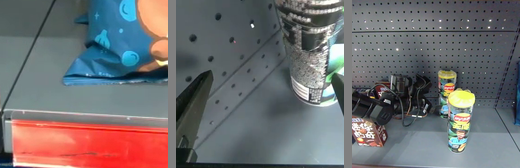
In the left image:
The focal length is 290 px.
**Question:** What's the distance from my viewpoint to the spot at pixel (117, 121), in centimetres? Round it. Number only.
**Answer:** 25

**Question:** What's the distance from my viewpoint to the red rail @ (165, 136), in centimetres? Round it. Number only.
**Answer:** 24

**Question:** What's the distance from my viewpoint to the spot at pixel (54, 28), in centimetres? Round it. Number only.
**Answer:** 39

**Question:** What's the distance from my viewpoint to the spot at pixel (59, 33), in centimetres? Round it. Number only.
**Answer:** 37

